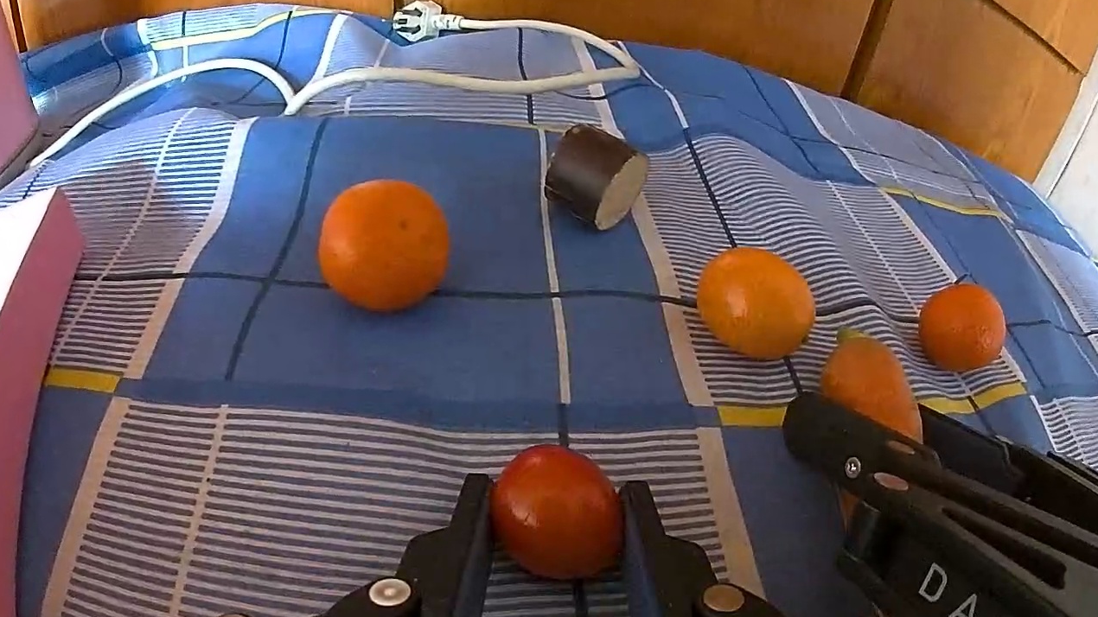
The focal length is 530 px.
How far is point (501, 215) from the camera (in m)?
0.192
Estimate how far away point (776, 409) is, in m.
0.152
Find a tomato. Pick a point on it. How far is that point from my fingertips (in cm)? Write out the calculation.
Where the fingertips would meet: pixel (553, 493), depth ~ 13.1 cm
Tomato: pixel (557, 512), depth ~ 10.3 cm
Ahead = object depth - fingertip depth = 10.3 - 13.1 = -2.8 cm
Right of the fingertips ~ 0.1 cm
Down from the fingertips ~ -0.3 cm
Total distance = sqrt(ahead**2 + right**2 + down**2) = sqrt((-2.8)**2 + 0.1**2 + (-0.3)**2) = 2.8 cm
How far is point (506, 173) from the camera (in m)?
0.208
